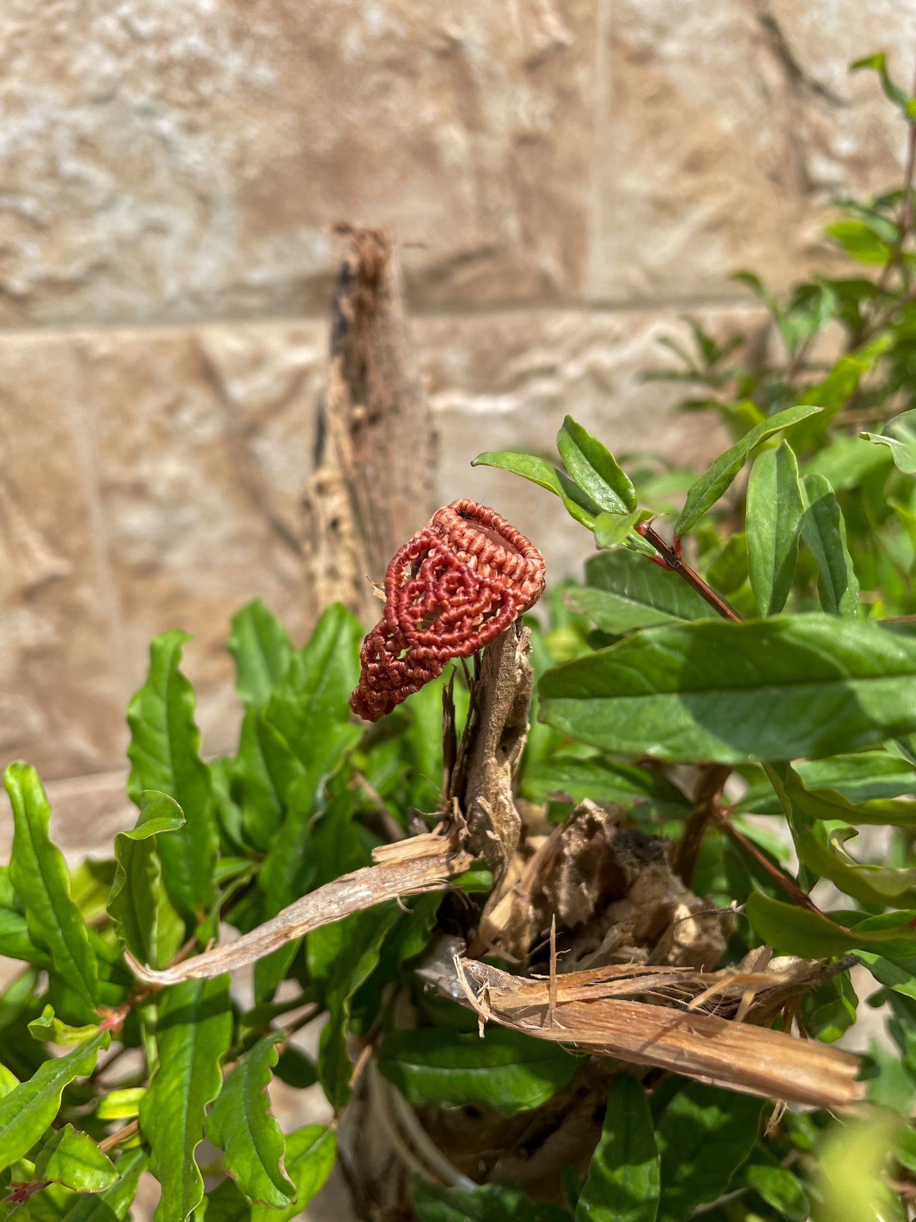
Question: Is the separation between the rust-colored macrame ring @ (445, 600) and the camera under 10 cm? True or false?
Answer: False.

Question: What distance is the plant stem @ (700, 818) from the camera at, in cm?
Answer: 23.0 cm.

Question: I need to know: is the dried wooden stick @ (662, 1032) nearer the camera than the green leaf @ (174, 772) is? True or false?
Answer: True.

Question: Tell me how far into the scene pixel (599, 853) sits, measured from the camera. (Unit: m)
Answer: 0.214 m.

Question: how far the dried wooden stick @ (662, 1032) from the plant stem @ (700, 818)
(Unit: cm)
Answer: 5.6 cm.

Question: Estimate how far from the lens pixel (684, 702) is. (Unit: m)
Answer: 0.160 m.

